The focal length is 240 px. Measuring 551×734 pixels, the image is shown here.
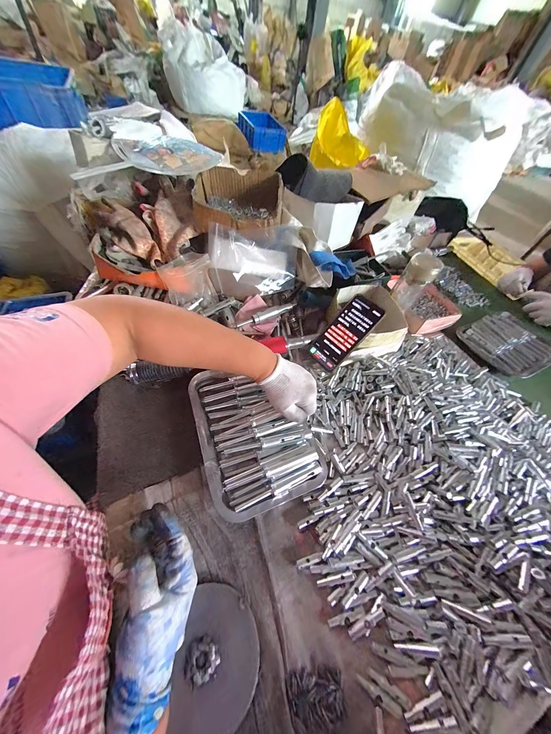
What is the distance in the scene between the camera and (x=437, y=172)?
1.60m

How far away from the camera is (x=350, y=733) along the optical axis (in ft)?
0.86

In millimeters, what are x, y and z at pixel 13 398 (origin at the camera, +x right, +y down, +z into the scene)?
(-225, 27, 203)

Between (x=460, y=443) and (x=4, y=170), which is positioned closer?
(x=460, y=443)

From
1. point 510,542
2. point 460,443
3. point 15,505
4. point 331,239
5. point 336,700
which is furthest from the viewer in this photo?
point 331,239

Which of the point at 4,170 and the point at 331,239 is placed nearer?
the point at 331,239

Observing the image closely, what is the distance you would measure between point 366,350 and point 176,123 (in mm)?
1352

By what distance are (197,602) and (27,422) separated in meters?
0.28

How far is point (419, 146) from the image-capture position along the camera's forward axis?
156.6cm

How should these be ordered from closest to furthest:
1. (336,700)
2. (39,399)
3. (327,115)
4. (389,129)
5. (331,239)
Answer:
(39,399) < (336,700) < (331,239) < (327,115) < (389,129)

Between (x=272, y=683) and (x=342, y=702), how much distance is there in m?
0.09

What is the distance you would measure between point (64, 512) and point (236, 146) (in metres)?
2.30

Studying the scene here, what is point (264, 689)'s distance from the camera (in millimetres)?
265

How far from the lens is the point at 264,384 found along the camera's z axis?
1.194ft

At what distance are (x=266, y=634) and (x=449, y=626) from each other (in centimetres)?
23.7

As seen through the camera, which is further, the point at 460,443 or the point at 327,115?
the point at 327,115

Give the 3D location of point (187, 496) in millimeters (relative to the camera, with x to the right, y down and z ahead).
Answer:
(-134, 199, 360)

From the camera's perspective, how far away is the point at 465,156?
1511mm

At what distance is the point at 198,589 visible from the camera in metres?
0.30

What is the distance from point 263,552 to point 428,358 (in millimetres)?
533

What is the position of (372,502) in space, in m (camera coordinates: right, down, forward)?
(0.156, 0.218, 0.377)

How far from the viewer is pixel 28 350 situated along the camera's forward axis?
207mm

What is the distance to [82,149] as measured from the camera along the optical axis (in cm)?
47.6
